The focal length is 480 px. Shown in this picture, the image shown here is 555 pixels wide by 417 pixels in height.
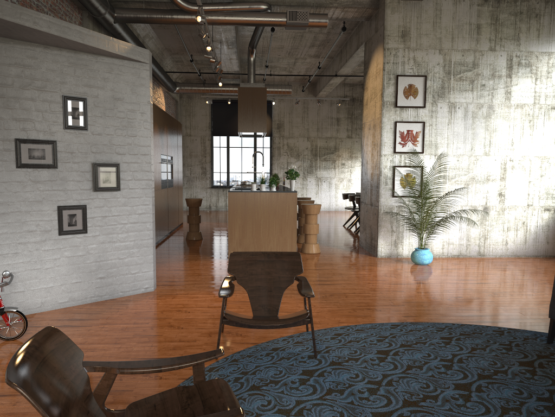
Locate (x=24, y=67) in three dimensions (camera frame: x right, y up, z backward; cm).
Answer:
(-270, 166, -511)

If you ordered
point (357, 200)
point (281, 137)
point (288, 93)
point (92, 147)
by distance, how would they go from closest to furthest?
point (92, 147) → point (357, 200) → point (288, 93) → point (281, 137)

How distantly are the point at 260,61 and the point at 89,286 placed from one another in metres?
12.1

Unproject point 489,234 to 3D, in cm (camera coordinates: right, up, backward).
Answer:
(407, -21, -921)

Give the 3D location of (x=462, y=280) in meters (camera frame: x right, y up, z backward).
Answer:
(2.77, -0.85, -7.20)

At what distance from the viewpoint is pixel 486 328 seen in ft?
16.3

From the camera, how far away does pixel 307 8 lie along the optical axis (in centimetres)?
907

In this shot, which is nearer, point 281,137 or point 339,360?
point 339,360

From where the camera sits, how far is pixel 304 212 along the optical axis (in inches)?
374

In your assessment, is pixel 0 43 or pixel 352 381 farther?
pixel 0 43

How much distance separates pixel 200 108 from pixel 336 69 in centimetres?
673

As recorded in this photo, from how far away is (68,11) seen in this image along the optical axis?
7714 mm

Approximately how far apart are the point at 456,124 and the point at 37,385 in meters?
8.54

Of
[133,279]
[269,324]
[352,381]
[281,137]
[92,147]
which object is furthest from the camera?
[281,137]

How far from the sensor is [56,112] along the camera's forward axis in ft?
17.6

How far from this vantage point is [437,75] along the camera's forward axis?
28.9 ft

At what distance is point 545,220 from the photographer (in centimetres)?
924

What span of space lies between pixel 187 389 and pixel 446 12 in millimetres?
8459

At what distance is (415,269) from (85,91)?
564 cm

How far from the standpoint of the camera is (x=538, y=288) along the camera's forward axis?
679 centimetres

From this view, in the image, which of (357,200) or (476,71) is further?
(357,200)

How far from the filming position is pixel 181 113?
19.5 metres

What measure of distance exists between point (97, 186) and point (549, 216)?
8167mm
